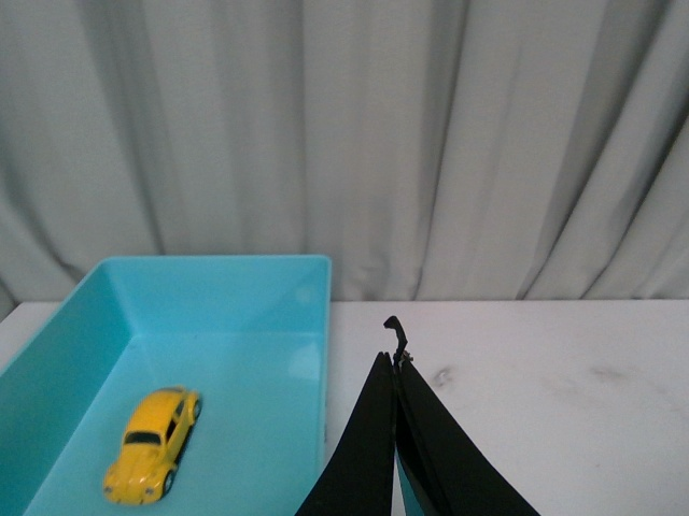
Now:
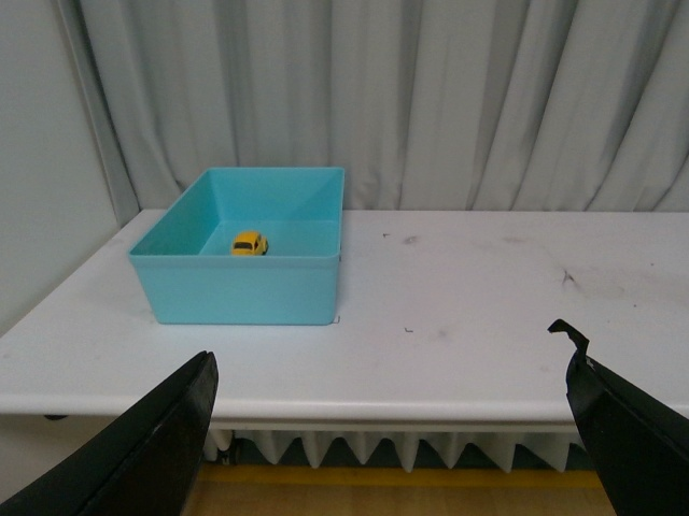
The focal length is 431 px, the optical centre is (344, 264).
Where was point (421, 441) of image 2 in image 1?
hidden
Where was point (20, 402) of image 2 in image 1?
out of view
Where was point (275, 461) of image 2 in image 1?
hidden
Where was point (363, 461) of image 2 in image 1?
hidden
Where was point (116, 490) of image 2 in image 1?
on the gripper
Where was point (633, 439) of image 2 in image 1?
on the gripper
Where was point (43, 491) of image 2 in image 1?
on the gripper
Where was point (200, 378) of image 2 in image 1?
on the gripper
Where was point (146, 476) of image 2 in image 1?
on the gripper
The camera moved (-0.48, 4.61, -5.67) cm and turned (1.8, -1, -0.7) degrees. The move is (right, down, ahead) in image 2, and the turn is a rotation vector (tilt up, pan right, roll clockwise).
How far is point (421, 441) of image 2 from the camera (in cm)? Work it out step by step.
Match in image 1: hidden, so can't triangulate
Estimated depth ≈ 90.6 cm
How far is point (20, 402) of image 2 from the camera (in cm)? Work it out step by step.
Match in image 1: out of view, so can't triangulate
Estimated depth ≈ 42.6 cm
